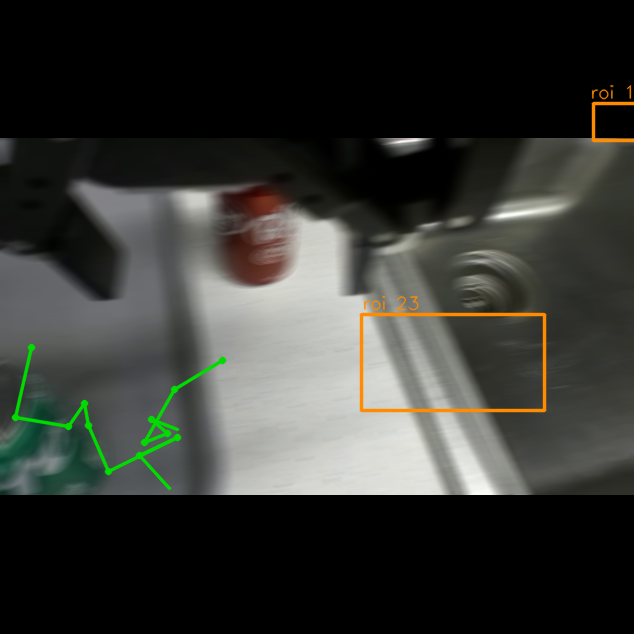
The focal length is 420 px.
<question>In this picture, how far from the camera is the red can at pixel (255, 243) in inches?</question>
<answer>About 11.5 in</answer>
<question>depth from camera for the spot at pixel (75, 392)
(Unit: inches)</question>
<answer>About 10.7 in</answer>
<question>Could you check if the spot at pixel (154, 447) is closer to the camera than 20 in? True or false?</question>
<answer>True</answer>
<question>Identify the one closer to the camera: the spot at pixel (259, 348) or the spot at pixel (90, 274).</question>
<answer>The spot at pixel (90, 274)</answer>
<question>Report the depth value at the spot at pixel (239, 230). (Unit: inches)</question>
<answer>About 11.2 in</answer>
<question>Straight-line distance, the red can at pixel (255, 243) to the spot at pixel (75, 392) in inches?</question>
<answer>About 6.1 in</answer>
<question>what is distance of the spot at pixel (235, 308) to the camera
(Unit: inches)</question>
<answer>About 12.8 in</answer>
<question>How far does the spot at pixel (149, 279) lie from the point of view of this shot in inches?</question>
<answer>About 12.9 in</answer>
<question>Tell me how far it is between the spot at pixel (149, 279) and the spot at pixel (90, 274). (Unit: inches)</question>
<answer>About 7.9 in</answer>
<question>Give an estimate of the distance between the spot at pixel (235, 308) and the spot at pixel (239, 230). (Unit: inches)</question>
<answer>About 2.7 in</answer>
